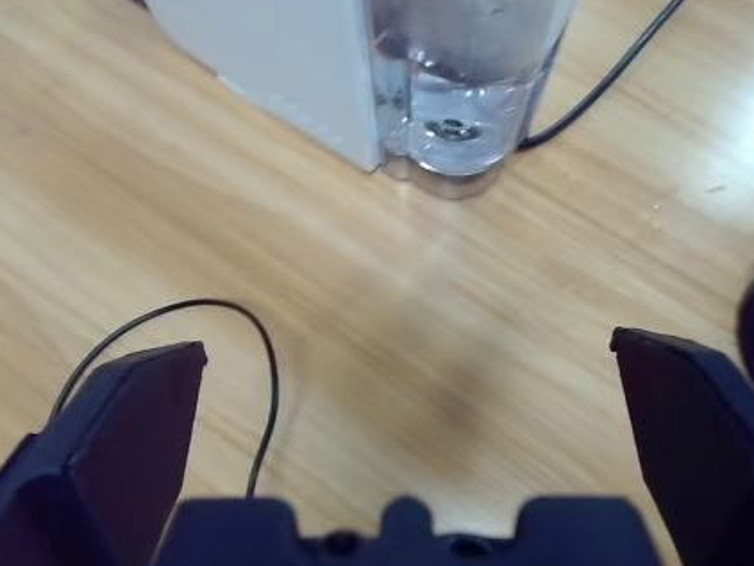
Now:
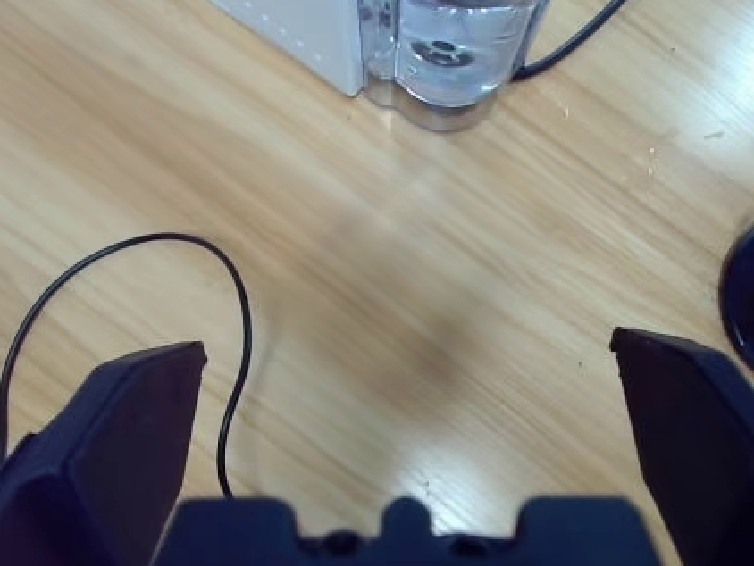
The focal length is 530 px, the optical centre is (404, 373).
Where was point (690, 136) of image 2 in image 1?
[693, 191]
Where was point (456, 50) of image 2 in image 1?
[464, 126]
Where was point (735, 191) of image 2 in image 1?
[742, 240]
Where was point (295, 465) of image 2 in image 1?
[321, 519]
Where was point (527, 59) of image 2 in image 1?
[531, 131]
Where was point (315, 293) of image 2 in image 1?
[338, 350]
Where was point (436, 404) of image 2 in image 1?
[459, 455]
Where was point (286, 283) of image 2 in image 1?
[311, 341]
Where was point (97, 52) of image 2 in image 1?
[141, 143]
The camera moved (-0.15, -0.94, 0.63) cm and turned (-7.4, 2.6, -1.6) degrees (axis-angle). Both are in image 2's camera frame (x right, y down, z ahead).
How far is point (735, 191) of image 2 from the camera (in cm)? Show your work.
Match in image 1: (742, 240)
Lens distortion: small
With the camera's turn undone = (742, 240) rotated by (7.4, -2.6, 1.6) degrees = (726, 179)
Parallax in y = 179 - 191 = -12 px
Pixels from centre = 179 - 373 = -194 px
Depth = (focal length * move down - pixels from centre * move ahead) / parallax = (530 * (-0.94) - (-194) * 0.63) / (-12) = (-498.2 - (-122.22)) / (-12) = -375.98 / (-12) = 31.3 cm
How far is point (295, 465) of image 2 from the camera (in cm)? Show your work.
Match in image 1: (321, 519)
Lens distortion: small
With the camera's turn undone = (321, 519) rotated by (7.4, -2.6, 1.6) degrees = (296, 446)
Parallax in y = 446 - 465 = -19 px
Pixels from centre = 446 - 373 = 73 px
Depth = (focal length * move down - pixels from centre * move ahead) / parallax = (530 * (-0.94) - 73 * 0.63) / (-19) = (-498.2 - 45.99) / (-19) = -544.19 / (-19) = 28.6 cm
